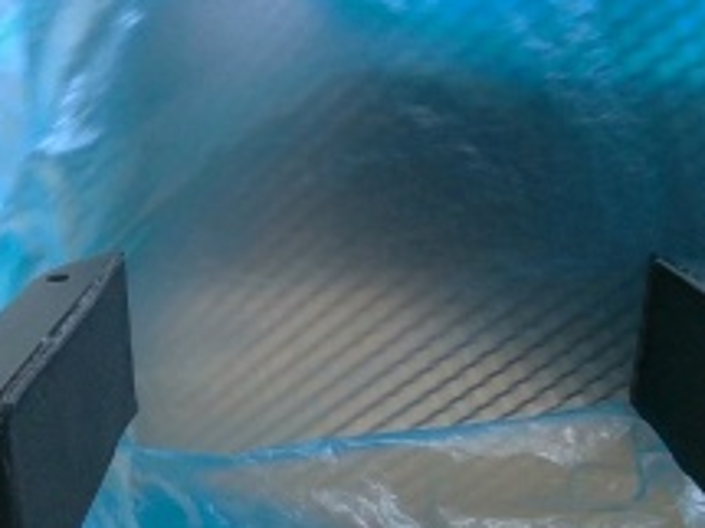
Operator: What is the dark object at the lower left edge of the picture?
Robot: It appears to be one of the gripper's own black fingers.
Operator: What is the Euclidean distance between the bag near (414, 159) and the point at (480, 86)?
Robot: 13 mm
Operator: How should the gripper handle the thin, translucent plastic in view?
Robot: It should grasp the plastic gently and move it slowly, as thin film can tear or snag easily.
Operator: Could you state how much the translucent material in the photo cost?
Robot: I cannot tell its cost, as the photo does not show a price.
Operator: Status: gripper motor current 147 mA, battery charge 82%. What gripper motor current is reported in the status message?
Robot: The reported gripper motor current is 147 mA.
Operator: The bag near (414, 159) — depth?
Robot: 100 mm
